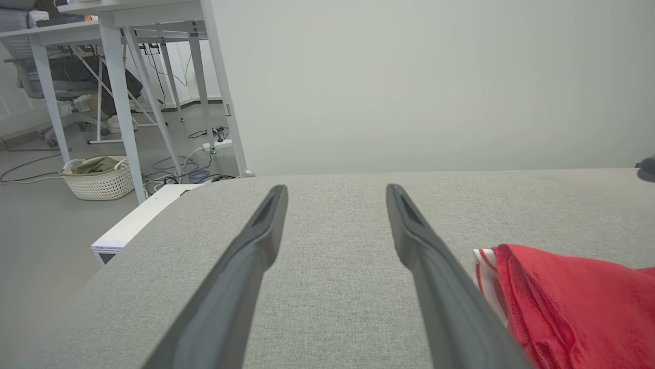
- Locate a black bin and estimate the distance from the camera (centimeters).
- No black bin in this image
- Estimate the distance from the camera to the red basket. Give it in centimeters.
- Not found
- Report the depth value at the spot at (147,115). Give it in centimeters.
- 236.1 centimeters
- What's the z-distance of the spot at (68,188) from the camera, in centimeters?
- 137.3 centimeters
